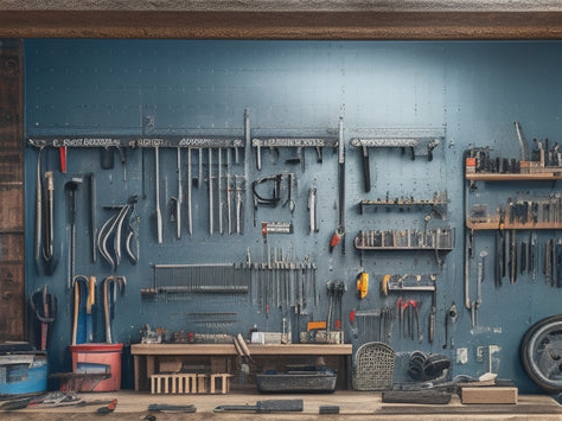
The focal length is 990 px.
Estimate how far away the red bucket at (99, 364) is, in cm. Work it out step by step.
Edges: (71, 367), (121, 367)
True size across the view ~ 26.7 cm
Size in pixels = 121 - 71 = 50 px
Distance from the camera = focal length * true size / size in pixels = 990 * 26.7 / 50 = 528.7 cm
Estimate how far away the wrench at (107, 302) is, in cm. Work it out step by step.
Edges: (121, 275), (106, 342)
True size across the view ~ 37.5 cm
Size in pixels = sqrt((121 - 106)**2 + (342 - 275)**2) = 69 px
Distance from the camera = focal length * true size / size in pixels = 990 * 37.5 / 69 = 538.0 cm
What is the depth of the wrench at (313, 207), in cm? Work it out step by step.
Edges: (312, 186), (313, 233)
True size across the view ~ 25.6 cm
Size in pixels = sqrt((313 - 312)**2 + (233 - 186)**2) = 47 px
Distance from the camera = focal length * true size / size in pixels = 990 * 25.6 / 47 = 539.2 cm
